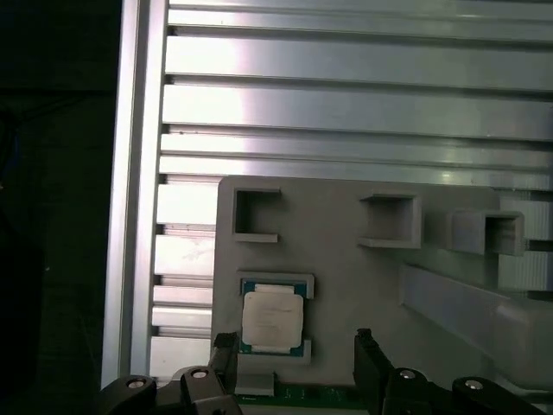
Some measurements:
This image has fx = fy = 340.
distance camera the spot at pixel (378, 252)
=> 262 millimeters
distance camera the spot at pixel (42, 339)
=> 1094 millimeters
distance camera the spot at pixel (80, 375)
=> 1091 millimeters
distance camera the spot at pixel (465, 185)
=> 269 millimeters
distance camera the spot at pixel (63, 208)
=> 1108 millimeters
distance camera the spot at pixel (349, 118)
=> 272 millimeters
